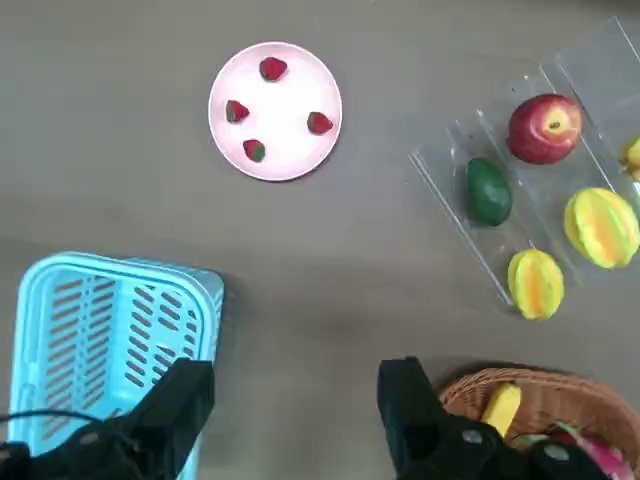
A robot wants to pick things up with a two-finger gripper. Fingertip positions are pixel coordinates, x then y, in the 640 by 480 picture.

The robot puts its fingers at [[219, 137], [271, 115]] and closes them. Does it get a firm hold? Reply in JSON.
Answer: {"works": false, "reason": "too_narrow"}

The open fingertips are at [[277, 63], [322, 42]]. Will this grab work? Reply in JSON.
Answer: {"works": false, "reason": "finger_hits_object"}

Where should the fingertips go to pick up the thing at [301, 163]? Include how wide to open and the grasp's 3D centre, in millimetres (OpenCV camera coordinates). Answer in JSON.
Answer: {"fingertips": [[208, 125], [259, 102]], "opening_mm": 87, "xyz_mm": [-136, -199, 587]}

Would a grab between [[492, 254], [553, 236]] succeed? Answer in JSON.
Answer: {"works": false, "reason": "slips"}

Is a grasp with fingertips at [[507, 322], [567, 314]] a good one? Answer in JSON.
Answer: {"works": false, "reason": "slips"}

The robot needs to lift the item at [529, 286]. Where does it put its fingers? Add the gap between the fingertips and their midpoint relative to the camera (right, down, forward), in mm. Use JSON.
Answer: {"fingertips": [[504, 290], [564, 276]], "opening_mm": 88, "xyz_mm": [305, 57, 556]}

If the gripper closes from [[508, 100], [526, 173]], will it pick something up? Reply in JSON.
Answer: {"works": false, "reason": "slips"}

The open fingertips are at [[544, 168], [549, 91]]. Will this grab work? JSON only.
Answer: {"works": true}

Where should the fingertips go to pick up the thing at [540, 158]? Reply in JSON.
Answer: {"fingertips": [[532, 94], [546, 168]]}

